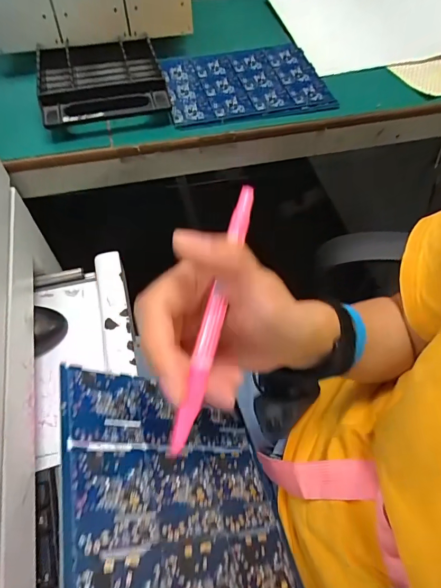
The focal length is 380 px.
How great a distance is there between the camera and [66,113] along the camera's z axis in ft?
1.377

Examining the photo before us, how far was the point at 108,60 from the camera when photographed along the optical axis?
491mm

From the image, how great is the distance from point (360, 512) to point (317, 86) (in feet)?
1.517

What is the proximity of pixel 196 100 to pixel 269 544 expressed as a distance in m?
0.447

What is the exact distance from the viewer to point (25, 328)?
352 mm

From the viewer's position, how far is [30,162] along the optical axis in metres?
0.404

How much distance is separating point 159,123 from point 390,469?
402 millimetres

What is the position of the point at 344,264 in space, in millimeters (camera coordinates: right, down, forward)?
(166, -39, 509)

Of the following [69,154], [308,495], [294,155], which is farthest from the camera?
[294,155]

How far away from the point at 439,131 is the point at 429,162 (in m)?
0.080

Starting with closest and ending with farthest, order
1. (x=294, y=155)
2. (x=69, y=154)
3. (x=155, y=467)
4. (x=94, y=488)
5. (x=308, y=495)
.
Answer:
(x=94, y=488), (x=155, y=467), (x=308, y=495), (x=69, y=154), (x=294, y=155)

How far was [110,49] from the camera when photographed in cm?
48.4

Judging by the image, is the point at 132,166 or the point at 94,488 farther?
the point at 132,166

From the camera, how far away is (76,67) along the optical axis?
1.583ft

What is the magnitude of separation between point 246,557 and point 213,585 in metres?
0.027

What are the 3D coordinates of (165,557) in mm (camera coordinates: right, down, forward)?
(-25, 122, 177)

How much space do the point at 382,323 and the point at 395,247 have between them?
0.609 ft

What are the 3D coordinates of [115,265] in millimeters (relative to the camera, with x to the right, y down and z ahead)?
(-121, -33, 435)

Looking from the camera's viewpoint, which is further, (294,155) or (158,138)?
(294,155)

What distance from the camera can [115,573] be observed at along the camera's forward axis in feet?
0.521

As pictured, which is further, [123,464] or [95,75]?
[95,75]

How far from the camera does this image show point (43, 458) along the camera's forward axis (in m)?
0.345

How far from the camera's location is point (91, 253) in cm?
52.5
